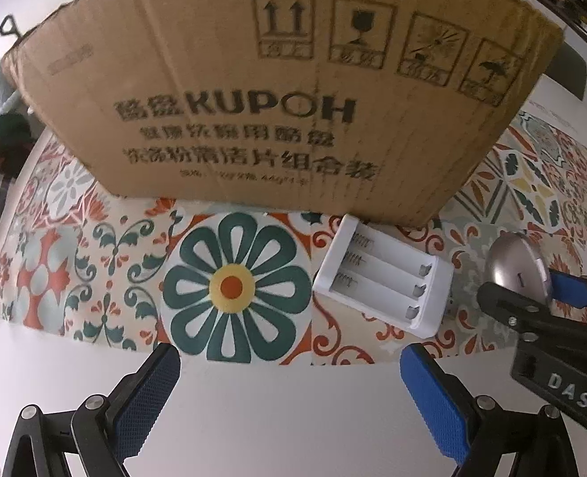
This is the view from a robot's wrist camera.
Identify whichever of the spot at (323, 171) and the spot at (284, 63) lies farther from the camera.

The spot at (323, 171)

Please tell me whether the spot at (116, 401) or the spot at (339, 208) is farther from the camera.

The spot at (339, 208)

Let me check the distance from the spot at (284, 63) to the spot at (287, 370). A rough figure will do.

Approximately 139 mm

